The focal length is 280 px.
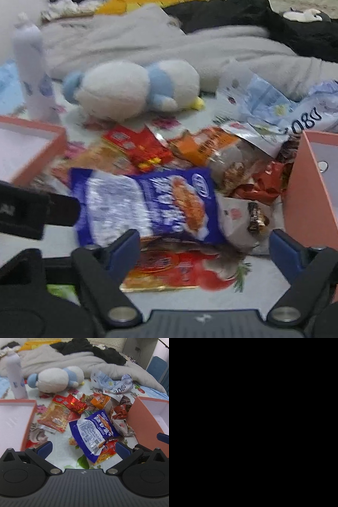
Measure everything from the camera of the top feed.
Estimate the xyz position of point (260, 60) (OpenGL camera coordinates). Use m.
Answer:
(0.206, 0.255, -0.586)

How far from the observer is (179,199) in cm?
32.3

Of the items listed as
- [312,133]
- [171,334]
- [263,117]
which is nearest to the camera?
[171,334]

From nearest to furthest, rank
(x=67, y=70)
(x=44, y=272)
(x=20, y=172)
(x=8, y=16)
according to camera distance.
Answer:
(x=44, y=272), (x=20, y=172), (x=67, y=70), (x=8, y=16)

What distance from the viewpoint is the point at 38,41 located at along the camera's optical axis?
40.8 centimetres

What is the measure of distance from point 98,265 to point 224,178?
305 mm

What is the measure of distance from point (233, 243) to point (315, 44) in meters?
0.659

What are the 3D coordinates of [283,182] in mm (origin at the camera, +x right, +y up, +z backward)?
(158, -19, -361)

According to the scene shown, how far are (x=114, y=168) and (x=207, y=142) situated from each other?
0.484 feet

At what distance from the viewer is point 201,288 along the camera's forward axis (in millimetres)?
273

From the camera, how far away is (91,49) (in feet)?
2.363

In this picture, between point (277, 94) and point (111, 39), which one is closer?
point (277, 94)

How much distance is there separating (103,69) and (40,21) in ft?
5.317

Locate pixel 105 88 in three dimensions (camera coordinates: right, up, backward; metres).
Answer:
(-0.110, 0.136, -0.454)

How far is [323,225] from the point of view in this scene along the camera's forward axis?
20.5cm

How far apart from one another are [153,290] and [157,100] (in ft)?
1.111

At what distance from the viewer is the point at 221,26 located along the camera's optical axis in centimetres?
77.4

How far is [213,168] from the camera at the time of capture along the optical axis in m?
0.375

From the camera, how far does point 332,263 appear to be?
0.242ft

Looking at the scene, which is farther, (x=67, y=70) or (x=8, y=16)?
(x=8, y=16)

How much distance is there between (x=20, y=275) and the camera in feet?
0.252

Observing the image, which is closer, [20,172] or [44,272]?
[44,272]

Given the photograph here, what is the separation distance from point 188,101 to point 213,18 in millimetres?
482
